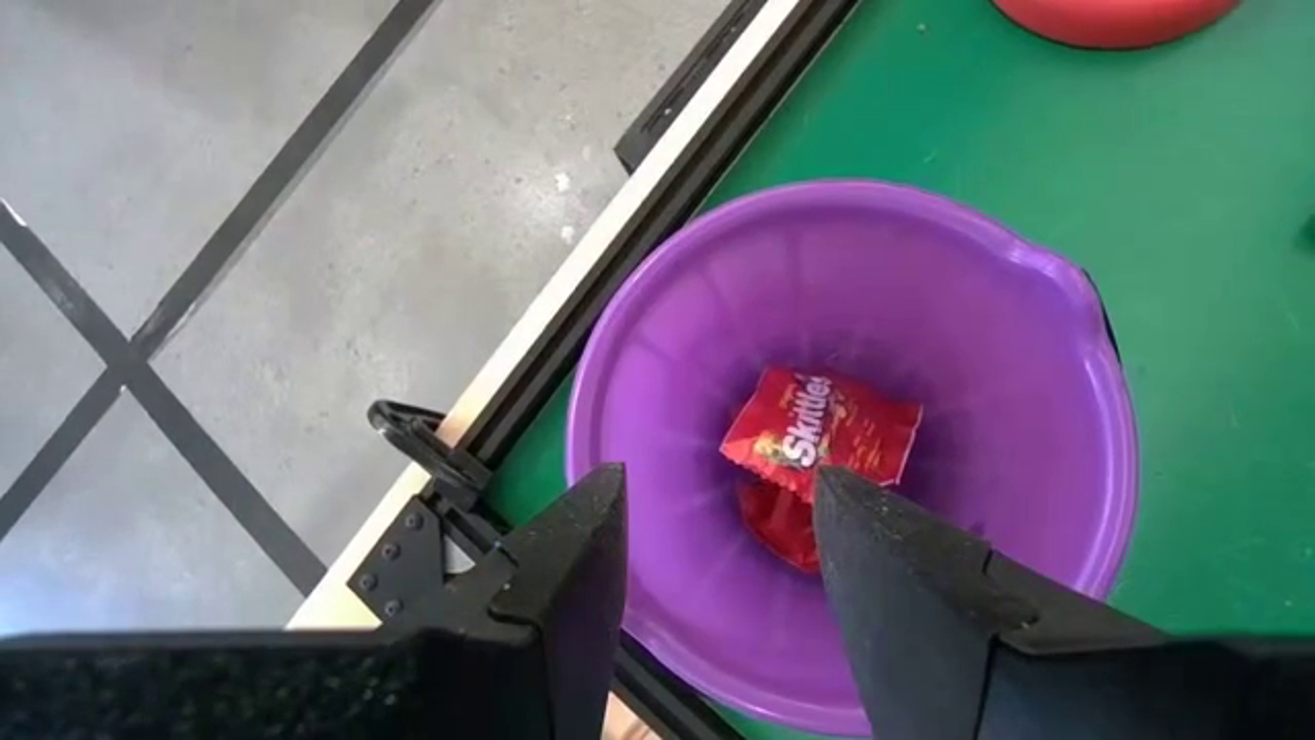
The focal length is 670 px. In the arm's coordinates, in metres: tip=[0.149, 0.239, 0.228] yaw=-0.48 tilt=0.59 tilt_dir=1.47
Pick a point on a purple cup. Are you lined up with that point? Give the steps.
Purple cup: pixel (1028, 352)
Where the gripper would land: (793, 500)
Error right in the picture ≈ 0.081 m
Error up in the picture ≈ 0.046 m
Picture right, in the arm's axes = (cos(yaw), sin(yaw)) = (cos(-0.48), sin(-0.48)) = (0.887, -0.462)
Picture up, in the arm's axes = (-sin(yaw), cos(yaw)) = (0.462, 0.887)
Move = error right × picture right + error up × picture up = 0.081 × (0.887, -0.462) + 0.046 × (0.462, 0.887) = (0.093, 0.003) m
Goal = tip + move = (0.149, 0.239) + (0.093, 0.003) = (0.242, 0.242) m
Distance to move = √(0.093² + 0.003²) = 0.093 m
Lined up (within 0.02 m)? 0.093 ≥ 0.02, so no
